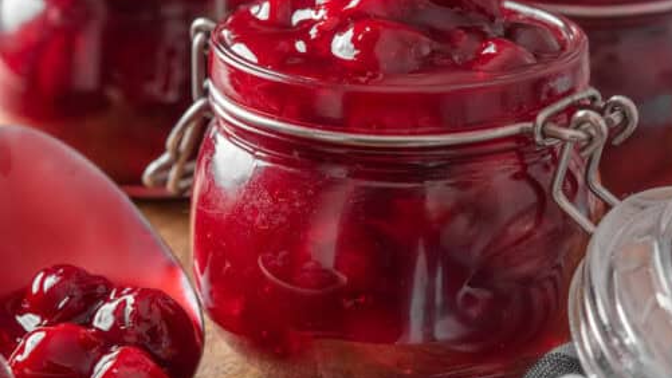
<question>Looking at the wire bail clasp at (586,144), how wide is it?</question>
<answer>0.019 metres.</answer>
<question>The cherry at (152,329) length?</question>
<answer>0.024 metres.</answer>
